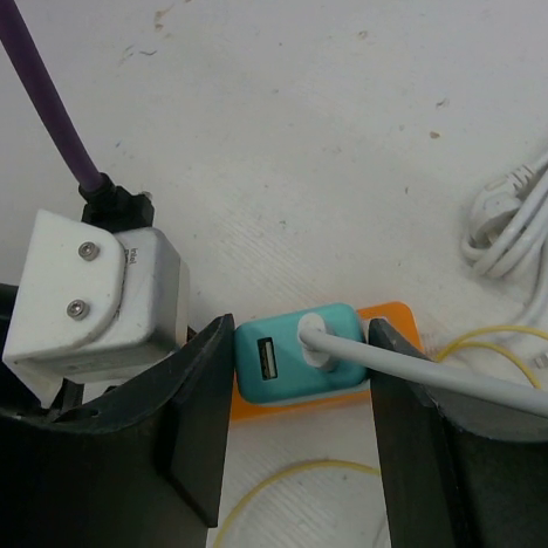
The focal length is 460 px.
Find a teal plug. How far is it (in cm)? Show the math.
Position in the image: (275, 372)
Endpoints: (291, 313), (308, 398)
Size in the image = sqrt((308 - 291)**2 + (398 - 313)**2) = 87 px
Real size ~ 2.5 cm
Depth = focal length * real size / size in the image = 460 * 2.5 / 87 = 13.2 cm
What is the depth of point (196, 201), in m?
0.346
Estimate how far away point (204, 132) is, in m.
0.363
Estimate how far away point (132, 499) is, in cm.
6.2
